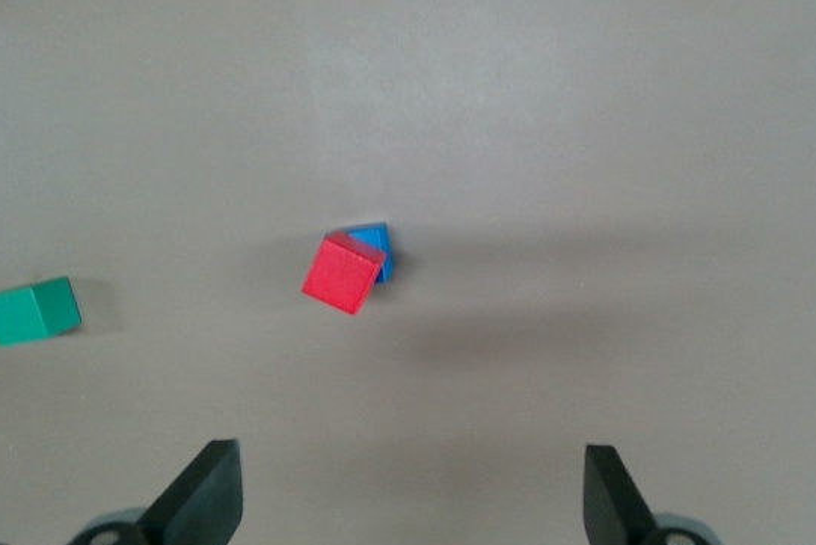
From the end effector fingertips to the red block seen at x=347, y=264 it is 31 cm.
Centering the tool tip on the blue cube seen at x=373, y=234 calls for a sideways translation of 6 cm left.
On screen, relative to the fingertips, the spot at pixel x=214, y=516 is lower.
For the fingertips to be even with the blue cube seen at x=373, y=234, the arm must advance 36 cm.
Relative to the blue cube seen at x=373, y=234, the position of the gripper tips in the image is lower.
